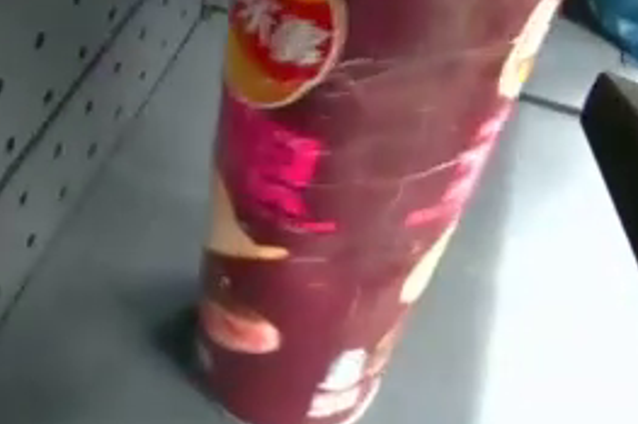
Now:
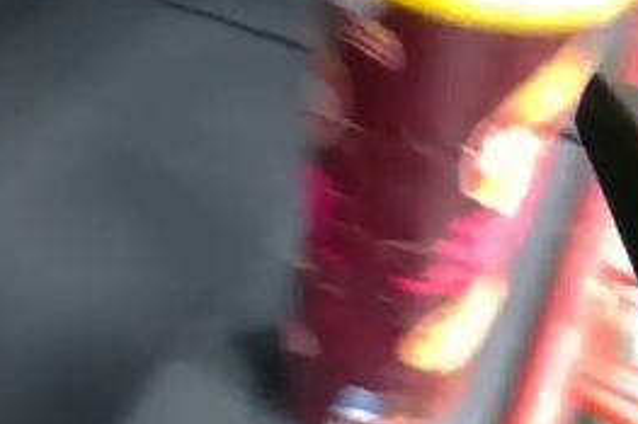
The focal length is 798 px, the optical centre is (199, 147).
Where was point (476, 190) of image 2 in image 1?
moved
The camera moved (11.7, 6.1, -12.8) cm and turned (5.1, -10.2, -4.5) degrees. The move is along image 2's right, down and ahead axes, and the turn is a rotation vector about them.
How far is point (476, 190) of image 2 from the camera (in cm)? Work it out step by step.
In image 1: it moved, so can't triangulate
Estimated depth ≈ 16.9 cm
